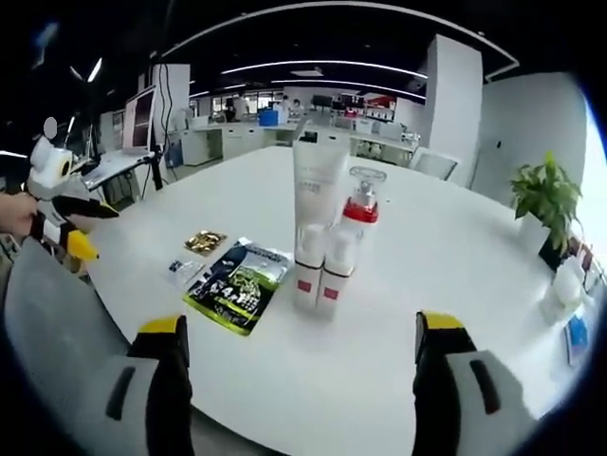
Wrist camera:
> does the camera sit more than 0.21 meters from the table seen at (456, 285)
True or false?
True
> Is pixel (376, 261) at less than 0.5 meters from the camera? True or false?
True
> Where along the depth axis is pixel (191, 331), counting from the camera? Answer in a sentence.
The distance from the camera to pixel (191, 331) comes out to 0.196 meters.
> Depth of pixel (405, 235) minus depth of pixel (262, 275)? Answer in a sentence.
The depth offset of pixel (405, 235) relative to pixel (262, 275) is 0.119 meters.
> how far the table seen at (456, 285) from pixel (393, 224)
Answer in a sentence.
The distance separating the table seen at (456, 285) and pixel (393, 224) is roughly 0.213 meters.
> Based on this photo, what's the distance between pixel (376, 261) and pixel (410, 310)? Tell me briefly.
Straight-line distance, pixel (376, 261) to pixel (410, 310): 0.110 meters.
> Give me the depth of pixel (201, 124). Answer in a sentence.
Looking through the camera, pixel (201, 124) is about 3.118 meters away.
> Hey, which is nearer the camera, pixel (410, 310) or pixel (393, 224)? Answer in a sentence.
Comparing how far pixel (410, 310) and pixel (393, 224) are from the camera, the nearer is pixel (410, 310).
